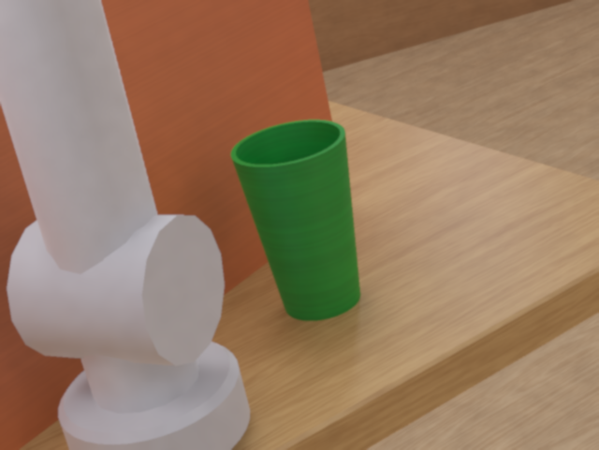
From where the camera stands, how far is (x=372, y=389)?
641mm

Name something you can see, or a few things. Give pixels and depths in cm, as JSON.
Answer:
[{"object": "cup", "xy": [303, 214], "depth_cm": 68.2}]

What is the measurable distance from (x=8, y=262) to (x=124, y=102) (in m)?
0.131

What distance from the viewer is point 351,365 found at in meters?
0.667

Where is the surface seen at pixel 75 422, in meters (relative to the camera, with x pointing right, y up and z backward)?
(-0.113, -0.099, -0.604)

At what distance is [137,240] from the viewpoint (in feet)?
1.852

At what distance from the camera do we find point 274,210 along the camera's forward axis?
0.684 metres

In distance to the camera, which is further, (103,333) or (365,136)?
(365,136)

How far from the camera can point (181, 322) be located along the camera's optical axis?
581 millimetres

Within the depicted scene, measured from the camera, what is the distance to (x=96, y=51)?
538mm

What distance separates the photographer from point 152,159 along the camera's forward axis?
0.710 m

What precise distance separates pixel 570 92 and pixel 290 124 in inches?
94.33

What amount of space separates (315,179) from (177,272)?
0.418ft

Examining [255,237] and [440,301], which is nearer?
[440,301]

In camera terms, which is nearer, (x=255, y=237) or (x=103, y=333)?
(x=103, y=333)

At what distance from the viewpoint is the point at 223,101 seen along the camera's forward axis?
753mm

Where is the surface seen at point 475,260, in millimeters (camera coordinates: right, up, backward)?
(110, -22, -748)

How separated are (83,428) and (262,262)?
232 millimetres
